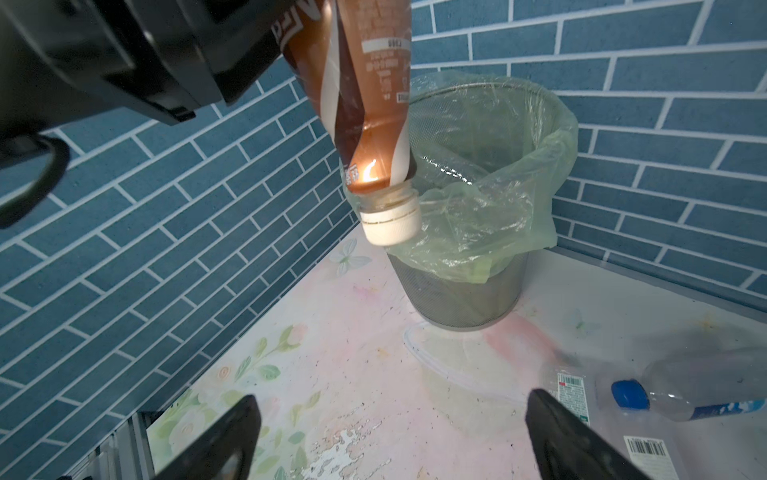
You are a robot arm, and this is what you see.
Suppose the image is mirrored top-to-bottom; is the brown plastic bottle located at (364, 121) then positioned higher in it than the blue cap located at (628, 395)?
no
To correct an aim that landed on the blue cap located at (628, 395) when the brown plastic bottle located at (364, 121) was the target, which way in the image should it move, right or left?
left
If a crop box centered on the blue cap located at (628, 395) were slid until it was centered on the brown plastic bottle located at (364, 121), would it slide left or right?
left
